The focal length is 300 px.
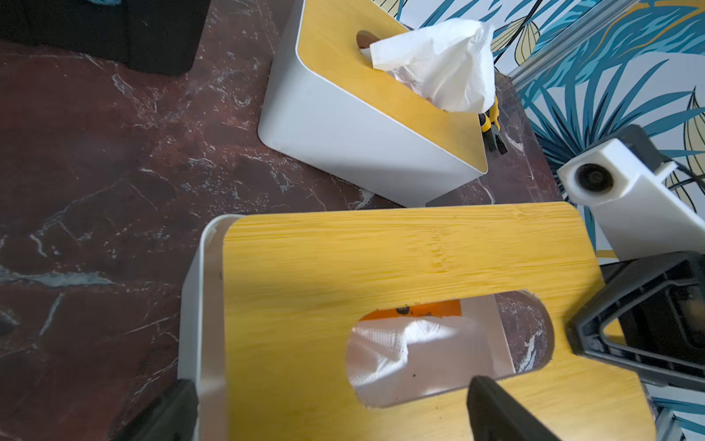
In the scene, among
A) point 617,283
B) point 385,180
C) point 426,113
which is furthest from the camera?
point 385,180

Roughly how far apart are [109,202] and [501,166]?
0.572 m

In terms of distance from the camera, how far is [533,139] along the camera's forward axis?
2.316 ft

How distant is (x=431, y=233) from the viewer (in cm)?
15.4

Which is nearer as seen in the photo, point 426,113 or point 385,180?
point 426,113

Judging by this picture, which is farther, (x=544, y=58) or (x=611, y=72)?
(x=544, y=58)

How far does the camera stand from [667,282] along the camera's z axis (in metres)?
0.169

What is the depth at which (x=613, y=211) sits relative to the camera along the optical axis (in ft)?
0.695

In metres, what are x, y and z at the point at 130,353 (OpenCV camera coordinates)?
(-0.133, 0.074, 0.167)

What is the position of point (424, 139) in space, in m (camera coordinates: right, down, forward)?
(0.060, -0.064, 0.255)

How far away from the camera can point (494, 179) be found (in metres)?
0.523

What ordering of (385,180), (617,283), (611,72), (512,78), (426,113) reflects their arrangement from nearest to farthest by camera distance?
(617,283) < (426,113) < (385,180) < (611,72) < (512,78)

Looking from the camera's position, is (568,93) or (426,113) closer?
(426,113)

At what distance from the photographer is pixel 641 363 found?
16.1cm

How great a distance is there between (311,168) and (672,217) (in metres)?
0.261

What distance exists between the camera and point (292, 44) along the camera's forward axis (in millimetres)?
217

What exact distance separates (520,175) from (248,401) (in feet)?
2.036

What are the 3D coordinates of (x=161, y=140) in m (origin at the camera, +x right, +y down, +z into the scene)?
(-0.148, -0.058, 0.219)

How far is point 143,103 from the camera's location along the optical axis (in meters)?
0.219

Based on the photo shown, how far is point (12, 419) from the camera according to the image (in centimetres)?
13.3

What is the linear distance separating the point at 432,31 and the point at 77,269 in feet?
0.903

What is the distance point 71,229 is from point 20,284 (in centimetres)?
3.6

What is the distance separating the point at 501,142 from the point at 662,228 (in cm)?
38.7
